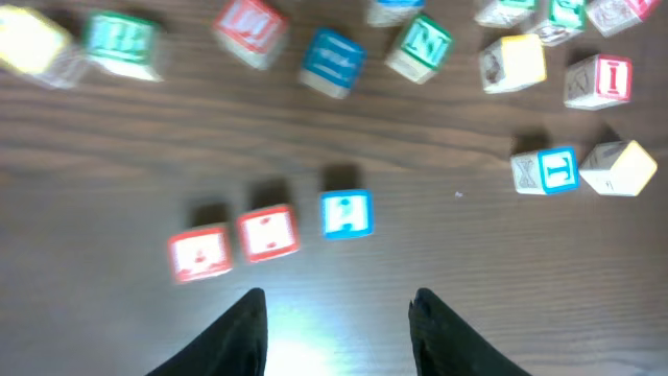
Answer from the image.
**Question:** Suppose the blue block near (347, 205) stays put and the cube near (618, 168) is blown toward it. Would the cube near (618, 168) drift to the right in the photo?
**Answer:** no

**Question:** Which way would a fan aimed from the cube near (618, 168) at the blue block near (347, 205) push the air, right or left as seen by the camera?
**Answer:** left

